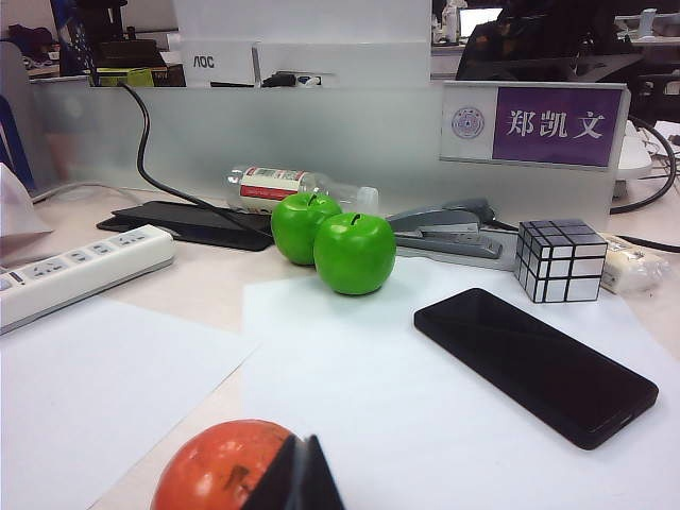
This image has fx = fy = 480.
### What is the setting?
An office desk with white paper on it

### Between the surface at <441, 425> and the surface at <252, 274>, how much farther out is the latter?
0.204 meters.

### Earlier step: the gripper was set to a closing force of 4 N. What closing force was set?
4 N

### From the camera, how far is the black phone at pixel <533, 364>?
0.348 meters.

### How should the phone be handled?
Grip it gently by its long edges, without pressing hard on the screen.

### The surface at <342, 412> vs the surface at <380, 286>: is the first one nearer the camera? (Y/N)
Y.

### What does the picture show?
An office desk with two green apples, a round red fruit, a black phone, a checkered cube, a stapler, a bottle and a power strip.

### I'd like to know the distance between the surface at <342, 412> and the black phone at pixel <533, 364>.
0.141 meters.

